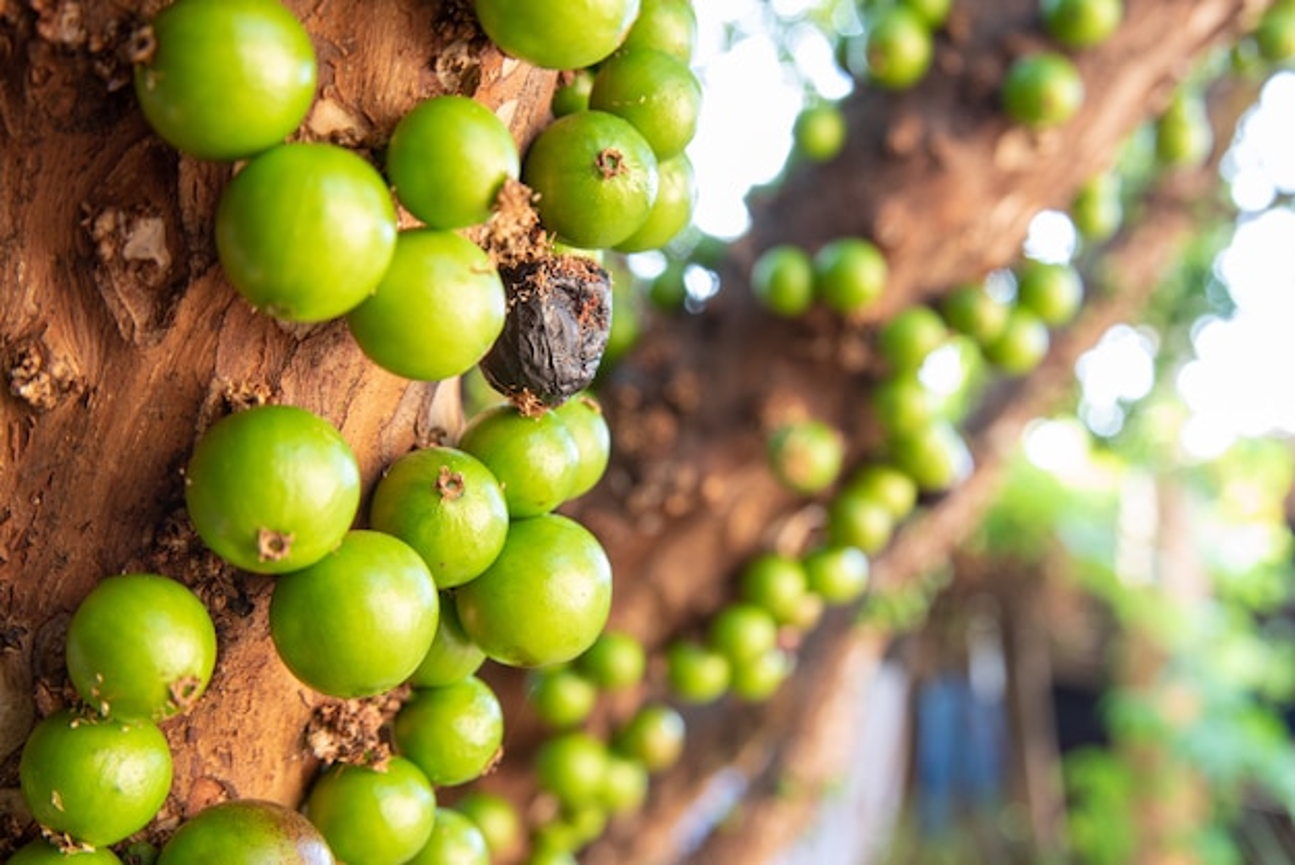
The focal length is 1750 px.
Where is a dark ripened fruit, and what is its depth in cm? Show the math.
Location: (551, 332)
Edges: (520, 406), (580, 257)
Span in the image = sqrt((580 - 520)^2 + (406 - 257)^2) = 161 px
Real span ≈ 1.8 cm
Distance = focal length * real span / span in the image = 1750 * 1.8 / 161 = 19.6 cm
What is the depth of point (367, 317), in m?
0.18
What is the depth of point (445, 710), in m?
0.21
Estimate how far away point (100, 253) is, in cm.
18.1
